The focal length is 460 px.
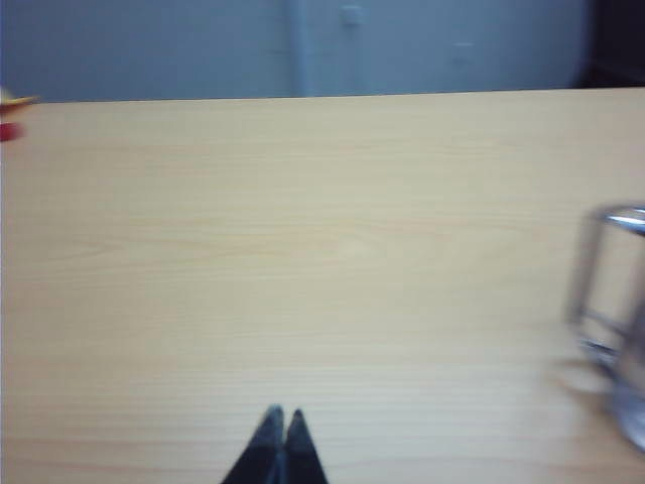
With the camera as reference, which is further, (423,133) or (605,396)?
(423,133)

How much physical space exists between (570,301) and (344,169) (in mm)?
254

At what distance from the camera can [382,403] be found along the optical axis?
247mm

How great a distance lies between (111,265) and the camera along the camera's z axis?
35.3cm

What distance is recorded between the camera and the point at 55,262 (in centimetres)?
35.7

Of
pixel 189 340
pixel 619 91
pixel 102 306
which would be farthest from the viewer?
pixel 619 91

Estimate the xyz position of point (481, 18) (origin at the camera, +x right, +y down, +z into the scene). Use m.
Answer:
(0.558, -0.834, 1.709)

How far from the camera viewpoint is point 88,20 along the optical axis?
1.665 m

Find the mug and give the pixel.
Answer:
(632, 378)

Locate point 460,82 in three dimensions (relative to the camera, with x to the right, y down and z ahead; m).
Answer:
(0.513, -0.641, 1.827)

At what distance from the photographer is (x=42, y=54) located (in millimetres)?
1724

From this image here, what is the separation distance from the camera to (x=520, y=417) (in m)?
0.239

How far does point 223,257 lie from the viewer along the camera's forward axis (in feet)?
1.174

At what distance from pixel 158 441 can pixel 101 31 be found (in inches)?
73.25

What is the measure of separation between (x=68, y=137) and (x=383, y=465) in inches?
21.54

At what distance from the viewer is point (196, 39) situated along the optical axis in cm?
171.9

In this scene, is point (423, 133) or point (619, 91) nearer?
point (423, 133)

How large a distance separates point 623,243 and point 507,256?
0.097 metres
